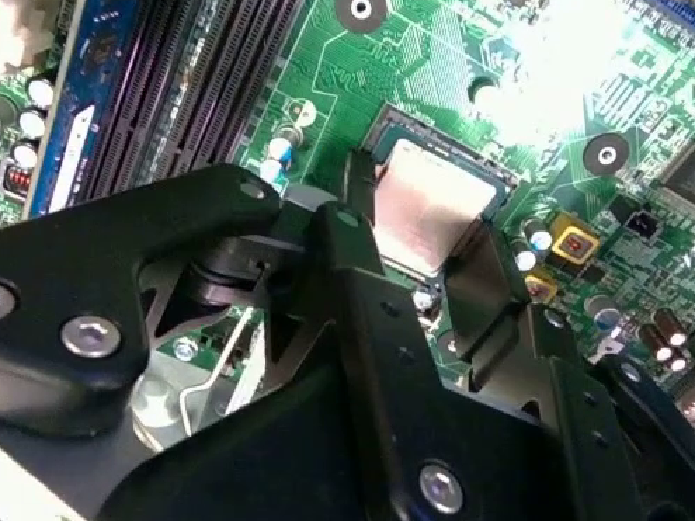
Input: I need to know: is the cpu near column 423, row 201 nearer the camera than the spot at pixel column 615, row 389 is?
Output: nope
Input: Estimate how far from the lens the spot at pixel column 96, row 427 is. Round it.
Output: 7 centimeters
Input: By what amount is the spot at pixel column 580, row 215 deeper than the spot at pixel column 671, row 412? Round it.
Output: 5 centimeters
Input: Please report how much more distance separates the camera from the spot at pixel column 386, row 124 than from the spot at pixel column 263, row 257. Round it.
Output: 3 centimeters
